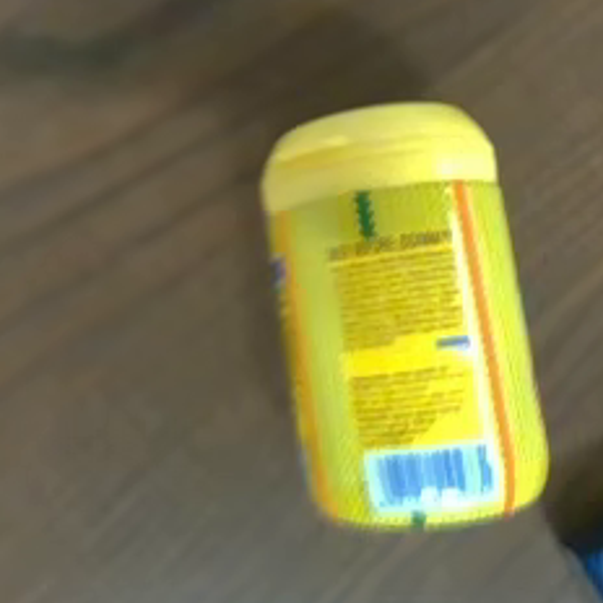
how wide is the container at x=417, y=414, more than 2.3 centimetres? Yes.
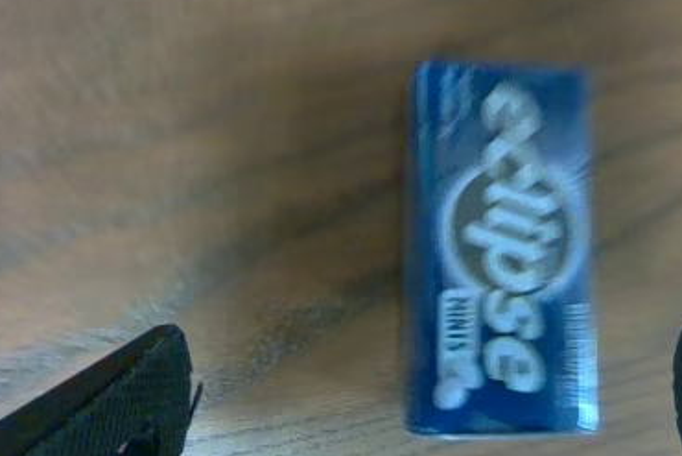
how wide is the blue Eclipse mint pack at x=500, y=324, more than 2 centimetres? Yes.
